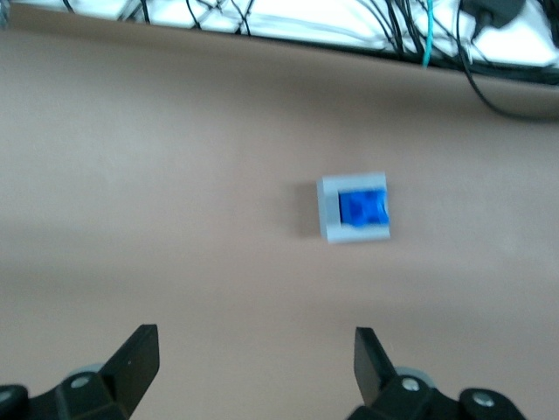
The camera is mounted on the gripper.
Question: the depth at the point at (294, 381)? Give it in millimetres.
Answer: I'd estimate 569 mm.

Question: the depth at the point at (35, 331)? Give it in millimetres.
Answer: I'd estimate 552 mm.

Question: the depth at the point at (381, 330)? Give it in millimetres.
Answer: I'd estimate 570 mm.

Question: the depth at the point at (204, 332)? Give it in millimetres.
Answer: I'd estimate 562 mm.

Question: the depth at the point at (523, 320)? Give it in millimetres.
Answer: I'd estimate 577 mm.

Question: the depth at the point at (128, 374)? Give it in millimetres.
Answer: I'd estimate 113 mm.

